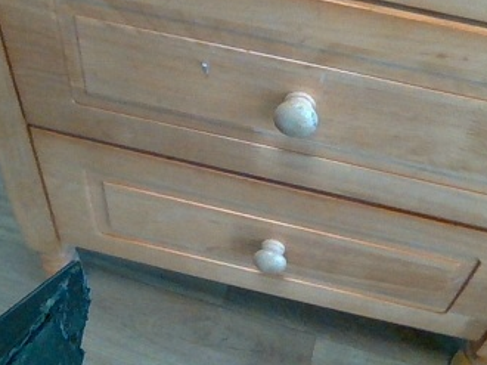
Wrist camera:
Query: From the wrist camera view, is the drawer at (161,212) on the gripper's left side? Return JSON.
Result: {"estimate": true}
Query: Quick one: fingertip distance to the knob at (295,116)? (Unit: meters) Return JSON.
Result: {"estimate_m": 0.231}
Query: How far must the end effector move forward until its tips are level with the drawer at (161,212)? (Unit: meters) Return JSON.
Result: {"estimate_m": 0.289}
